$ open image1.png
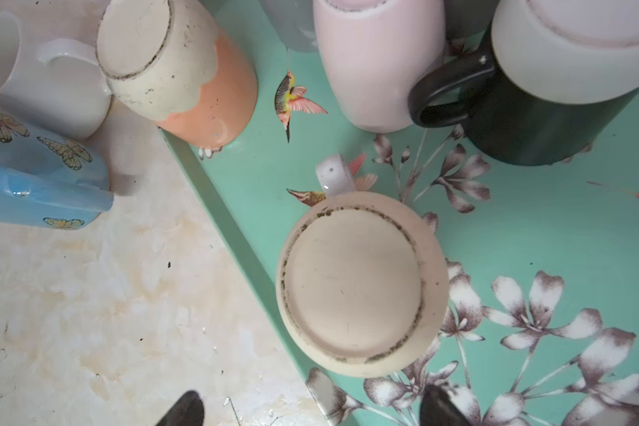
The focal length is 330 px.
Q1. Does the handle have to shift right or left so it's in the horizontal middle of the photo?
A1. right

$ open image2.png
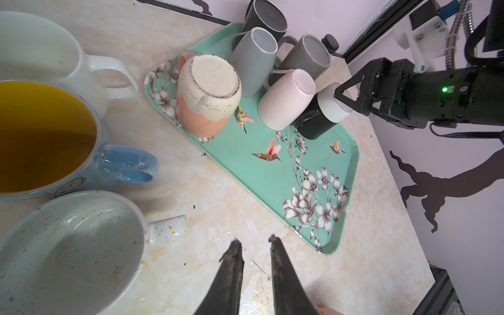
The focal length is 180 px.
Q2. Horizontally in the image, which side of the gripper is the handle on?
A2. left

